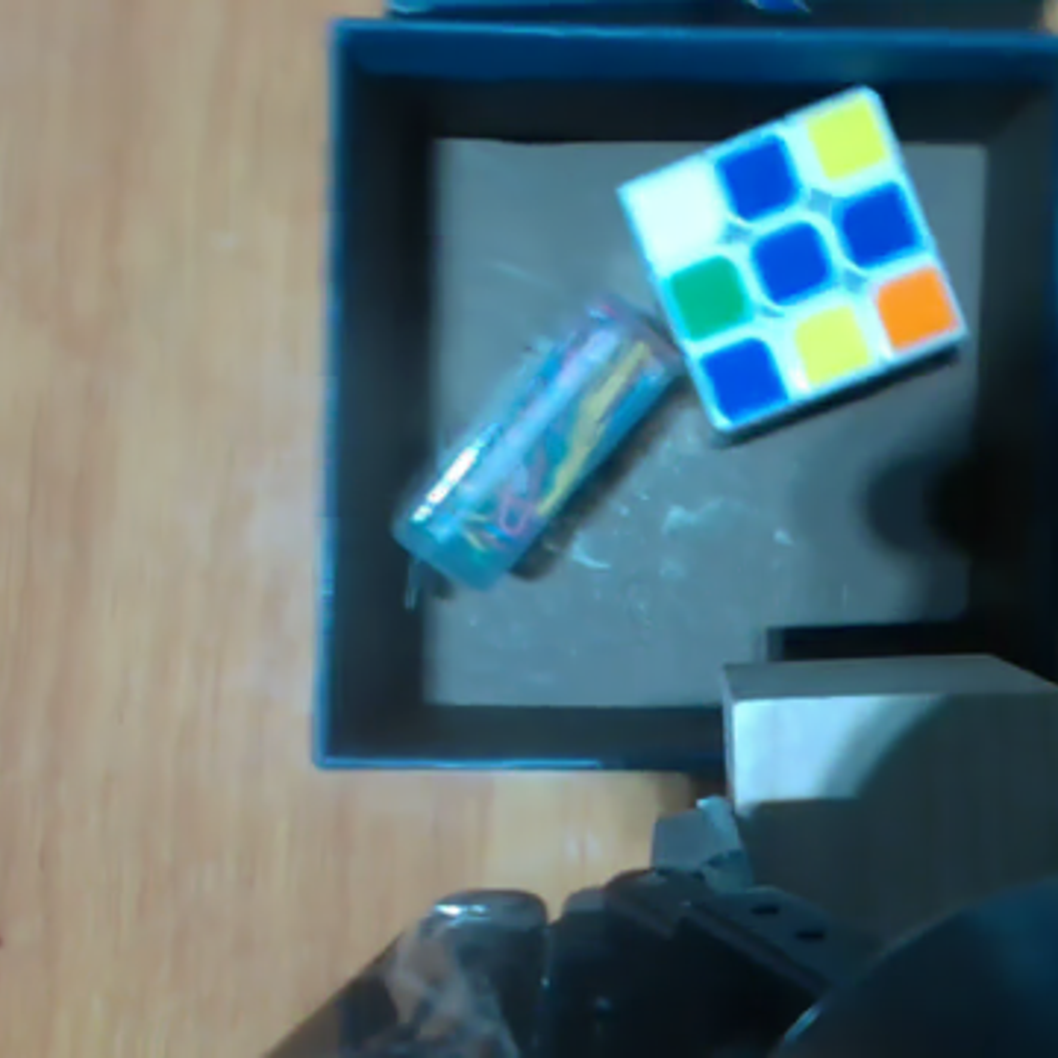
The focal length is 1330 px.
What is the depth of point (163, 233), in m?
0.33
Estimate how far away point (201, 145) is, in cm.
33.1
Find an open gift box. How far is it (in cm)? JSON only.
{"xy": [377, 442], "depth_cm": 29.1}
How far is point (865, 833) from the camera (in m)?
0.17
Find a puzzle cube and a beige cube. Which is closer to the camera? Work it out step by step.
Puzzle cube: at (792, 257), depth ≈ 27.1 cm
Beige cube: at (897, 771), depth ≈ 17.3 cm
Comparison: 17.3 < 27.1
Answer: beige cube
